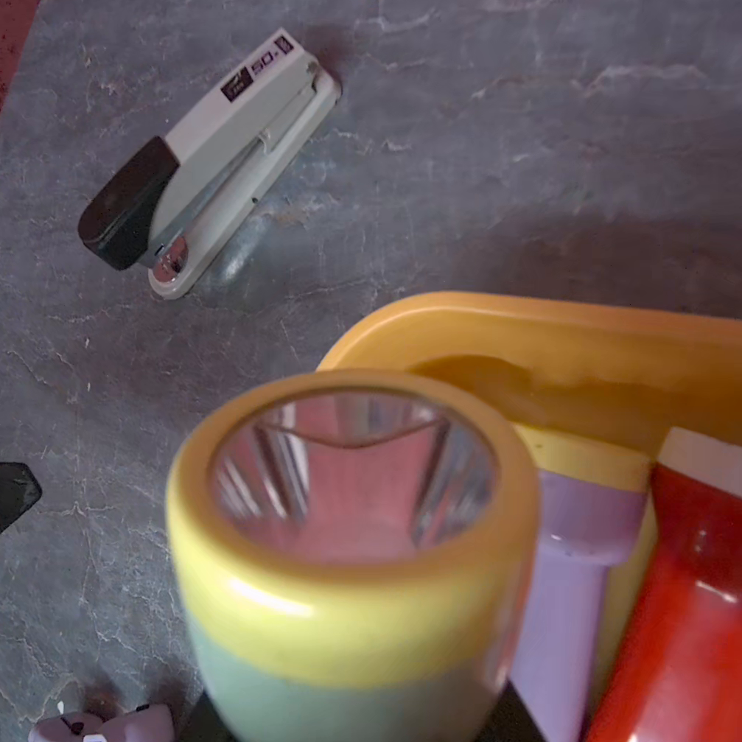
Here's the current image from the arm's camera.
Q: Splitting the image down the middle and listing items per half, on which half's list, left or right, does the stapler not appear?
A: right
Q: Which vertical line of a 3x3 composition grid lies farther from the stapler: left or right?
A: right
